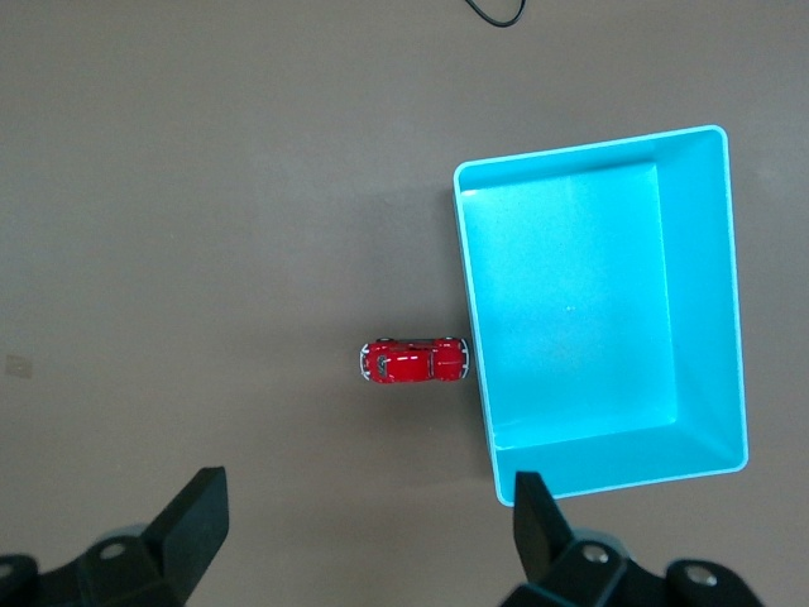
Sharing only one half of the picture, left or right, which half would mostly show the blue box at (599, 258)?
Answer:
Right.
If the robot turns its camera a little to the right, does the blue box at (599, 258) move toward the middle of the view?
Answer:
Yes.
